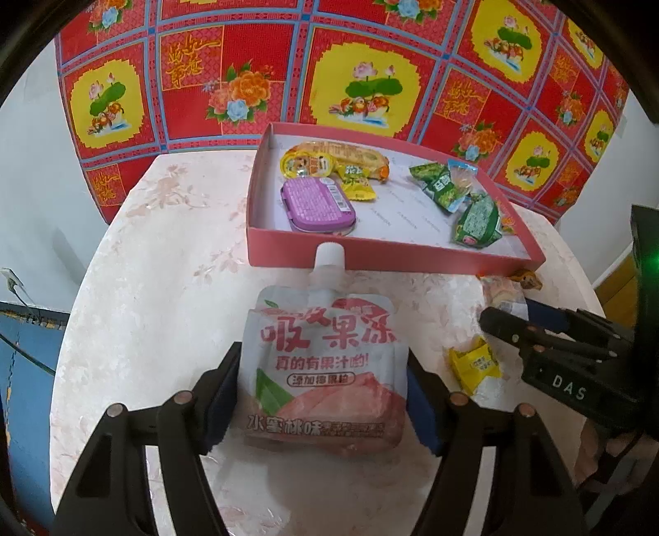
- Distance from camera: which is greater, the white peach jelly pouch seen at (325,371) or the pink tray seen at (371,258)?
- Farther: the pink tray
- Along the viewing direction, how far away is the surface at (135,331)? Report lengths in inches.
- 4.5 inches.
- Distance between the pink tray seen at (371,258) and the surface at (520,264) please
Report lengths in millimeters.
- Somewhere around 153 millimeters.
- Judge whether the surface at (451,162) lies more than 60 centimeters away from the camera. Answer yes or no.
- No
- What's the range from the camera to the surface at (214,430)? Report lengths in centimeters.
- Around 6.7 centimeters.
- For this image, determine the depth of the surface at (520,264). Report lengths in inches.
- 6.9 inches from the camera.
